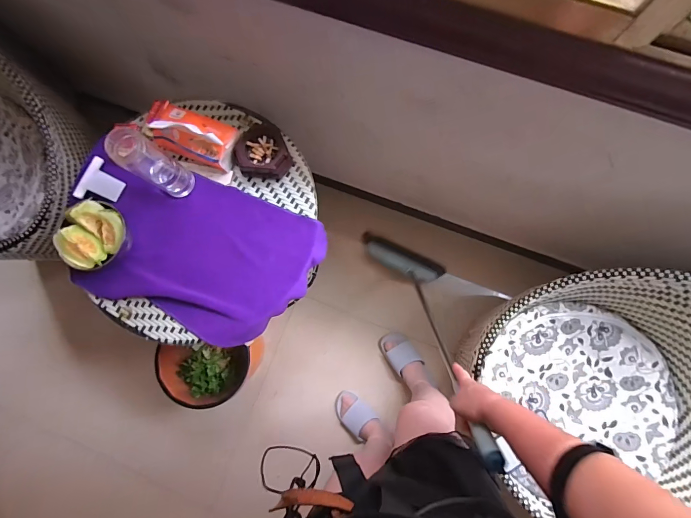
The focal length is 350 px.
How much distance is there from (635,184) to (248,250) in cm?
87.2

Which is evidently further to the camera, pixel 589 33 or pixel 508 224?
pixel 508 224

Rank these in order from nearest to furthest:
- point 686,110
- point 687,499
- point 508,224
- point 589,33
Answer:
point 589,33 → point 686,110 → point 687,499 → point 508,224

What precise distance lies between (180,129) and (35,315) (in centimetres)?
121.4

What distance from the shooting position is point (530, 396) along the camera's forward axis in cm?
87.7

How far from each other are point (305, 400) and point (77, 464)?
1032 mm

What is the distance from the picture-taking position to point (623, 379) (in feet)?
2.833

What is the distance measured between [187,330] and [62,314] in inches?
39.31

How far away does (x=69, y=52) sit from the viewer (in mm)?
1240

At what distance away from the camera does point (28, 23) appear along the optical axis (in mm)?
1162

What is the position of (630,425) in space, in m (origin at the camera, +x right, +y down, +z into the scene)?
(0.699, 0.410, 0.852)

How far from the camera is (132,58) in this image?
3.707 ft

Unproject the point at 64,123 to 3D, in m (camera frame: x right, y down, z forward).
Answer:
(-0.814, -0.394, 1.006)

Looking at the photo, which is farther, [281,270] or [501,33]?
[281,270]

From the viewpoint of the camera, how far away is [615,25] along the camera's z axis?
0.427 metres

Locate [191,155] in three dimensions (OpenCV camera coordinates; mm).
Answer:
(-353, -236, 794)

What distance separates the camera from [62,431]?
4.659 feet

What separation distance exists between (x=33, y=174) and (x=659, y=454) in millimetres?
1826

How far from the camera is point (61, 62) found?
4.253ft

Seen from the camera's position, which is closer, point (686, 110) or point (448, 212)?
point (686, 110)

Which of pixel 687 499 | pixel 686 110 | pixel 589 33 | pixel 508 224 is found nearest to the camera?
pixel 589 33

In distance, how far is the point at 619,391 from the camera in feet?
2.857

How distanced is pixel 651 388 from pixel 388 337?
0.727 metres
